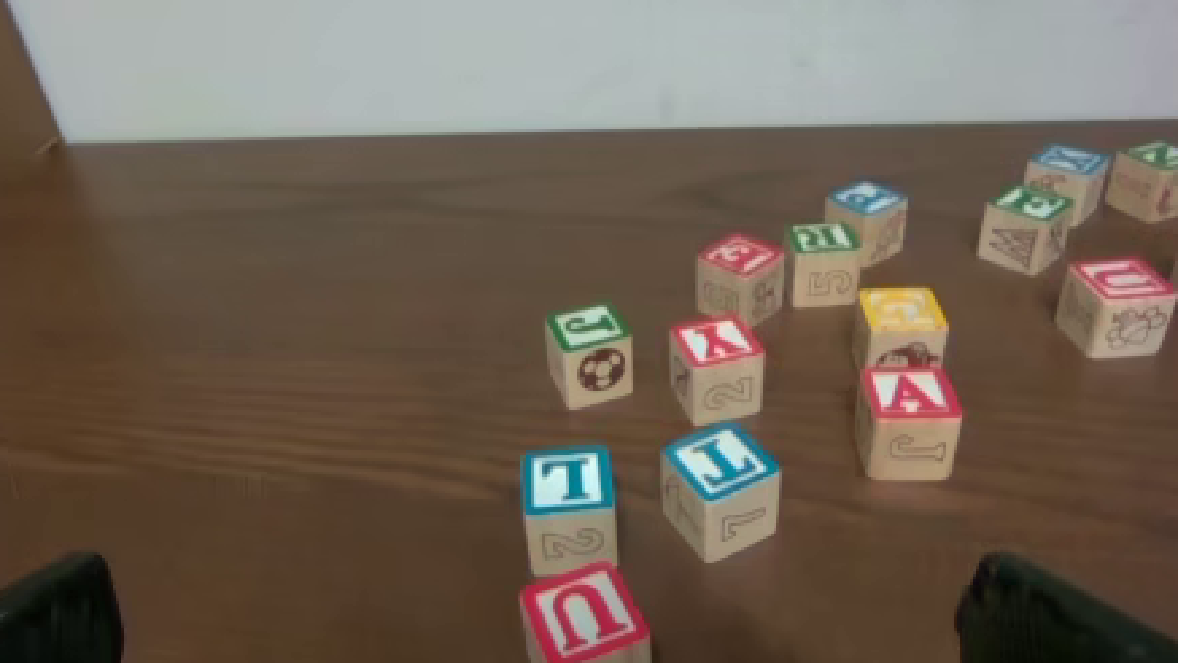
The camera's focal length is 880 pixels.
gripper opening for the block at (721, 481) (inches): 1.7
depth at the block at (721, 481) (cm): 28.7
